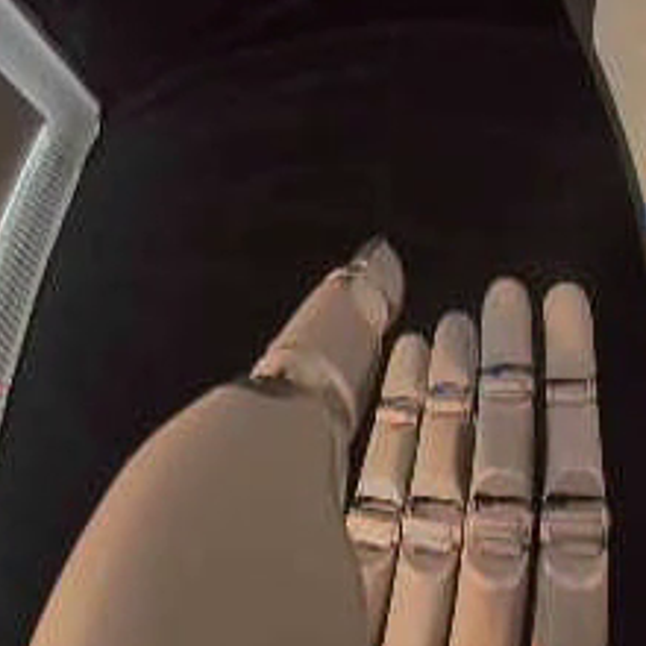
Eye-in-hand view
Straight-line distance, the spot at pixel 133,118 to the spot at pixel 312,16?
Options: 32.5 inches | 17.8 inches | 9.8 inches | 59.3 inches
Answer: 32.5 inches
am i right that the spot at pixel 312,16 is further from camera than the spot at pixel 51,356
Options: No | Yes
Answer: Yes
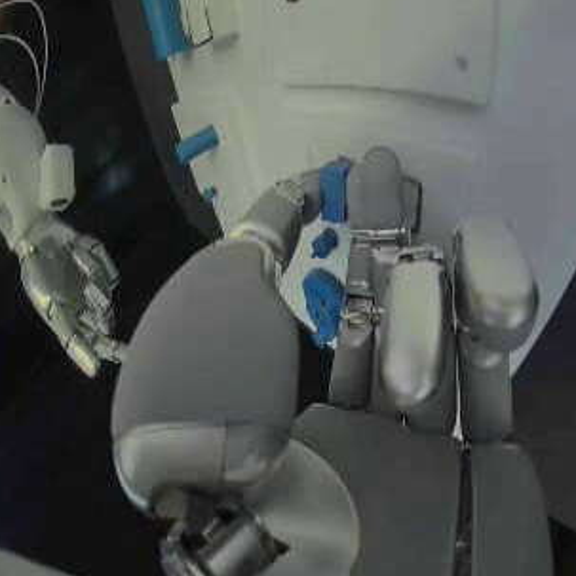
Straight-line distance, the spot at pixel 421,23 to the spot at pixel 500,189?
Options: 8.4 inches | 4.3 inches | 2.2 inches | 16.4 inches
Answer: 2.2 inches
am i right that the spot at pixel 538,132 is further from camera than the spot at pixel 291,73
Options: Yes | No
Answer: No
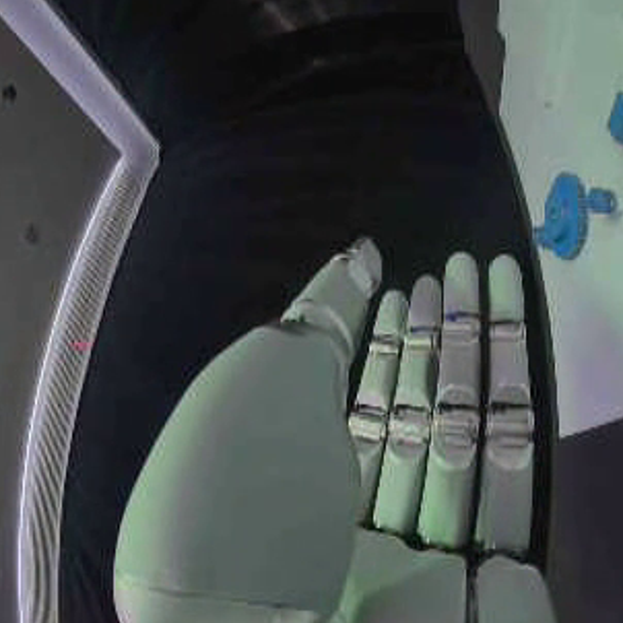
Straight-line distance, the spot at pixel 238,223 to the spot at pixel 153,341?
Options: 13.7 inches | 19.5 inches | 27.7 inches
Answer: 19.5 inches
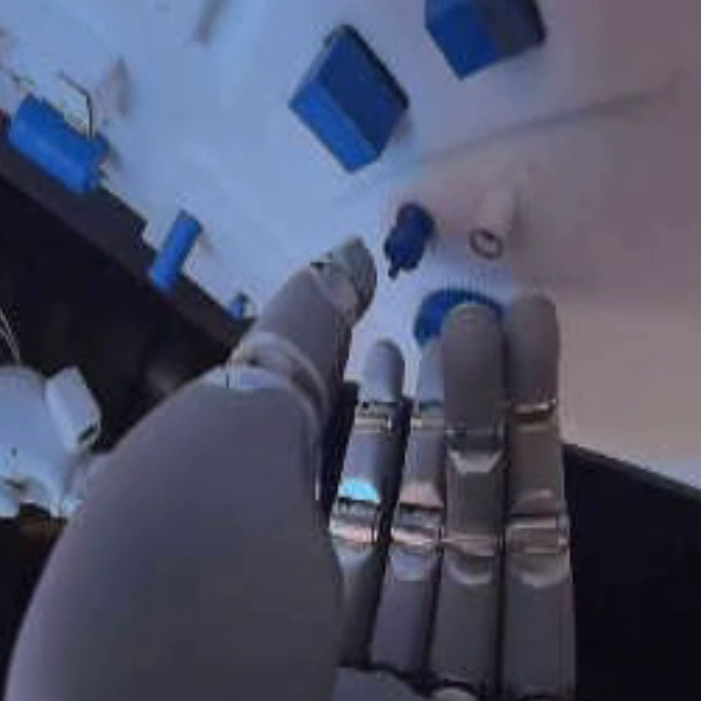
Straight-line distance, the spot at pixel 490,160 to the spot at pixel 93,60?
Options: 2.8 inches | 5.7 inches
Answer: 5.7 inches
